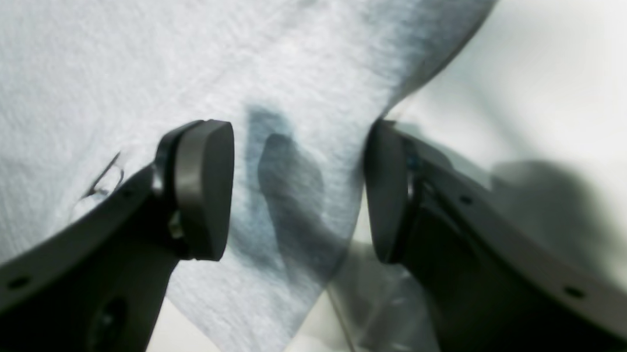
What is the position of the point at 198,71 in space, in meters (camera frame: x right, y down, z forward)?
(-0.049, -0.044, 0.133)

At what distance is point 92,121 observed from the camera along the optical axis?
171 millimetres

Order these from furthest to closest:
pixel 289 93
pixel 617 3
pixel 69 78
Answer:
pixel 69 78 → pixel 289 93 → pixel 617 3

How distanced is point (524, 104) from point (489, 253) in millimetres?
50

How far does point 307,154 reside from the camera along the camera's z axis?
4.65 inches

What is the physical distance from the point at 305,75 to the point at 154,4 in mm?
79

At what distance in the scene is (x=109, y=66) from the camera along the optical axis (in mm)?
154

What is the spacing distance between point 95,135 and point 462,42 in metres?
0.184

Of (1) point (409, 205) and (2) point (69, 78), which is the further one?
(2) point (69, 78)

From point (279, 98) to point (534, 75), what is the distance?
7.8 cm

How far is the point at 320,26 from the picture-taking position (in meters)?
0.107

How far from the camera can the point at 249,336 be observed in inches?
6.22

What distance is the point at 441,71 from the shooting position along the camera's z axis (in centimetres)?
9.6

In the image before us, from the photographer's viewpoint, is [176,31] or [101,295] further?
[176,31]

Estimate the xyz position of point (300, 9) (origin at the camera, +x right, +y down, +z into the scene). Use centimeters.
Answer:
(-0.5, -5.7, 10.8)

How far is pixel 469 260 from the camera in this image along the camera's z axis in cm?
6.7

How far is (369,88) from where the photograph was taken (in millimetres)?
105

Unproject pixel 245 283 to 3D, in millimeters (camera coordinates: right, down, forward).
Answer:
(-32, 51, 150)

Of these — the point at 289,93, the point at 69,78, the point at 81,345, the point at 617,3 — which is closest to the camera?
the point at 81,345

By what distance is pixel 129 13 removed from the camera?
140 mm

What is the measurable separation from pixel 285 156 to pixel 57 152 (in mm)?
168

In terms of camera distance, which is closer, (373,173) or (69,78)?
(373,173)

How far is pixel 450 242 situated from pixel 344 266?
6.1 cm
